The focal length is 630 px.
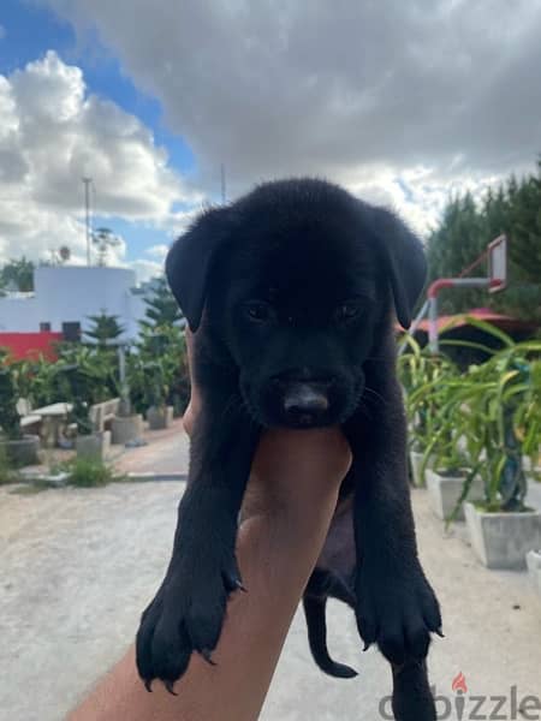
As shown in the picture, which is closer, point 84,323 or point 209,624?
point 209,624

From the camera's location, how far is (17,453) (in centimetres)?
880

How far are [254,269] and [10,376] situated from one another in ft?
26.5

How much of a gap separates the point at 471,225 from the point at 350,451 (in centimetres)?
2921

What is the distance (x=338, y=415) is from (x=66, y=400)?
929 cm

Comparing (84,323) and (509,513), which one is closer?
(509,513)

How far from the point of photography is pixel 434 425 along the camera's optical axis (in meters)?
4.95

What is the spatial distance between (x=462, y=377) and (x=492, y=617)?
1696 mm

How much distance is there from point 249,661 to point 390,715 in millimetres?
1795

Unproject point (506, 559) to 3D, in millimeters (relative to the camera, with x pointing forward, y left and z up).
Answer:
(4188, -1562, -1316)

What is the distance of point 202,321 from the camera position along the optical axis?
1661 millimetres

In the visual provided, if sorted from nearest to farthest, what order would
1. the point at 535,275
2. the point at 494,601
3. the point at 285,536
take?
the point at 285,536 → the point at 494,601 → the point at 535,275

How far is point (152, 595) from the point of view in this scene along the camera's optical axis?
4270mm

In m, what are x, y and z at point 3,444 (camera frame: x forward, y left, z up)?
(8.55, 3.61, -1.13)

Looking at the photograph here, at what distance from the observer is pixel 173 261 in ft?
5.12

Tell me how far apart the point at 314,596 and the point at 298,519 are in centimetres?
52

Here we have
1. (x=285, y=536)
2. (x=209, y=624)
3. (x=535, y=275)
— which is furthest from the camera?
(x=535, y=275)

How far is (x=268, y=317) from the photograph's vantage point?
1.44m

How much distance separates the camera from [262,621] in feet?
4.77

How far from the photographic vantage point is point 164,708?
4.20 ft

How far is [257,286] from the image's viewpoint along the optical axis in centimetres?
144

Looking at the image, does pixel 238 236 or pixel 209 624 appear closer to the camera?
pixel 209 624

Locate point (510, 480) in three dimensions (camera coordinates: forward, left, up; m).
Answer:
(4.26, -1.61, -0.81)
